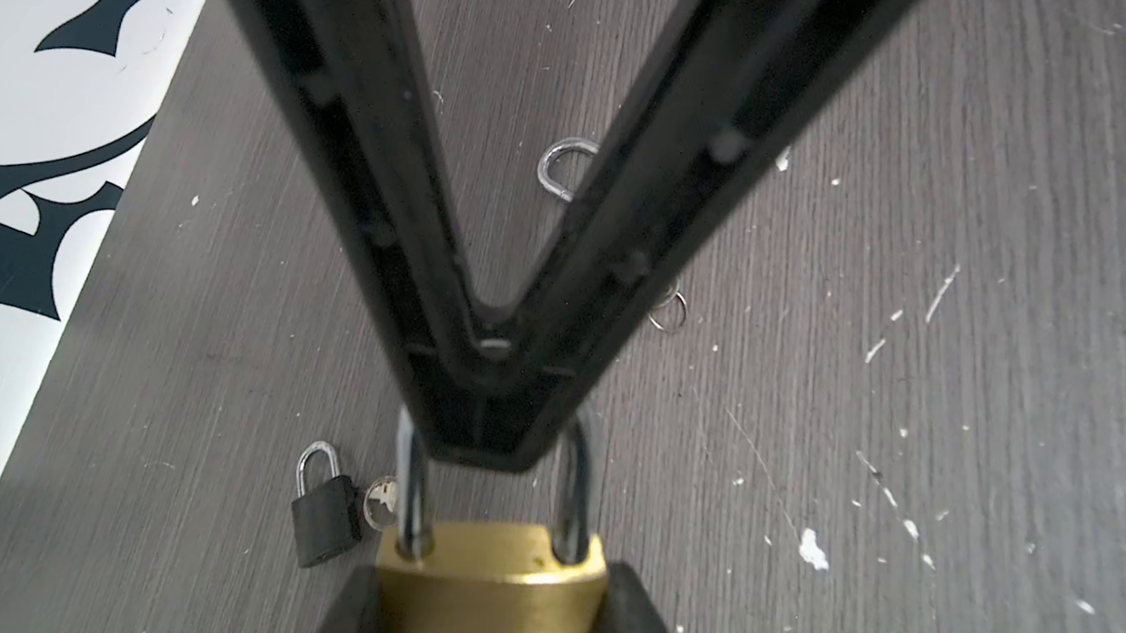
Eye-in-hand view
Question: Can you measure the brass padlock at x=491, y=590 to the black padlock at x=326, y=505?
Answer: Just about 20.1 cm.

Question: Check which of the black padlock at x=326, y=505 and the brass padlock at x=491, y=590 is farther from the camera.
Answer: The black padlock is the farther one.

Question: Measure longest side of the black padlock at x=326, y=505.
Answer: It's 5.6 cm long.

